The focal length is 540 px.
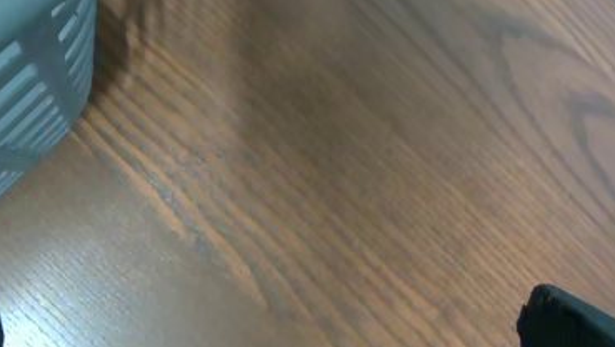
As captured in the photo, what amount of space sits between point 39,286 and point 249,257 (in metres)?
0.12

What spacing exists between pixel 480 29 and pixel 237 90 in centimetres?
18.6

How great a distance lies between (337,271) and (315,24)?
164mm

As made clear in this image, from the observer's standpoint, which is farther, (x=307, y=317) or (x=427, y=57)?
(x=427, y=57)

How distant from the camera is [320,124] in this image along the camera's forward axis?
36.0 centimetres

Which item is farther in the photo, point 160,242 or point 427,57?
point 427,57

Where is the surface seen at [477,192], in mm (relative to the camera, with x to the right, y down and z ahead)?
(115, 12, 385)

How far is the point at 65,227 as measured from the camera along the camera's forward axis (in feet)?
1.02

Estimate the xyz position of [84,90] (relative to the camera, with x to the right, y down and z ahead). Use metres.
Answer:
(-0.102, -0.037, 0.235)

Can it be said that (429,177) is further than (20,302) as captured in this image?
Yes

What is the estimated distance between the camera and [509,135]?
15.58 inches

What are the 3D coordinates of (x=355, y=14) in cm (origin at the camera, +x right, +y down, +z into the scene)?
(3.3, -11.1, 37.4)

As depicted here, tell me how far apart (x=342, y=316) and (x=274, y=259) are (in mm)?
56

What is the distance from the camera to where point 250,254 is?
34.0 centimetres

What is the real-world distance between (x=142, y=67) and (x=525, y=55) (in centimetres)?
27.5

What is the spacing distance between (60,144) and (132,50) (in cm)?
7.3

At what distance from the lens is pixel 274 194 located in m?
0.35

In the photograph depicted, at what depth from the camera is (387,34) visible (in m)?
0.38

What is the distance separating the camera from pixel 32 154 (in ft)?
0.82

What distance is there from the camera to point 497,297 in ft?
1.25

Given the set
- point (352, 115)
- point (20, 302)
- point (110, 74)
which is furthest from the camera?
point (352, 115)

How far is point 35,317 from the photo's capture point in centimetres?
30.3

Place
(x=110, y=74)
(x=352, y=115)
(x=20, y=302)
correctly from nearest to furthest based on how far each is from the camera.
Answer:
(x=20, y=302) → (x=110, y=74) → (x=352, y=115)
